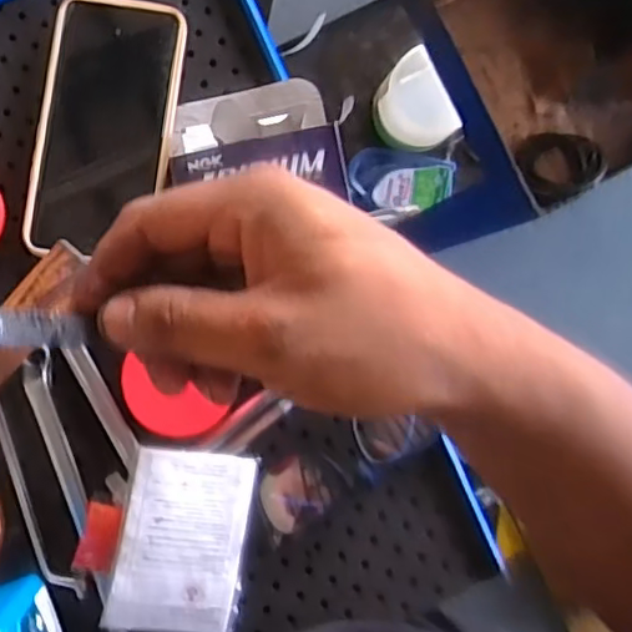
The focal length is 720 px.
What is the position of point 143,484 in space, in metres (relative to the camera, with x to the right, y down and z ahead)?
(-0.102, 0.100, 0.419)

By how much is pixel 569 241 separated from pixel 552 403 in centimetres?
174.0

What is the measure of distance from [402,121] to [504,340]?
1150 mm

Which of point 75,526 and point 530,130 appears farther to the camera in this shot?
point 530,130

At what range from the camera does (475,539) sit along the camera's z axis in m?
0.465

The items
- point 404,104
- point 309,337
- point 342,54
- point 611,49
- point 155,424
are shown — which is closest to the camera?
point 309,337

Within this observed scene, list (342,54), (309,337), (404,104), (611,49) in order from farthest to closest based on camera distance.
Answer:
(342,54) → (404,104) → (611,49) → (309,337)

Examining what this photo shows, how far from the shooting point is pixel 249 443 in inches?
17.76

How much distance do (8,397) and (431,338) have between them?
293 millimetres

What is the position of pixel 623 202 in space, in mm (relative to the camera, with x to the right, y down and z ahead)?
(688, -260, 1744)

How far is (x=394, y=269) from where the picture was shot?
22.3 cm

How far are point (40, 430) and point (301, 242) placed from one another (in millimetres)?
273

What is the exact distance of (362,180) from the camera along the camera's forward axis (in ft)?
4.634

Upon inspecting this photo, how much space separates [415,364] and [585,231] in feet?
5.695

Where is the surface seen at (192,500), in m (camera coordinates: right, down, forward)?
(-0.075, 0.111, 0.430)

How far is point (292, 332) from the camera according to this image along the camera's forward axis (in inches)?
8.40

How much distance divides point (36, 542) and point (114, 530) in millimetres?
50

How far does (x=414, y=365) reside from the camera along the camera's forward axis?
0.728ft

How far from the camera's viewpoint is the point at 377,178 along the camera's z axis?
1408 millimetres

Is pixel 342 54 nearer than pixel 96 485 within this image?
No

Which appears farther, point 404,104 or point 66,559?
point 404,104

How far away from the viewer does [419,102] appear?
129.1cm

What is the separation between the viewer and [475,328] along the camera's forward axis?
0.234m
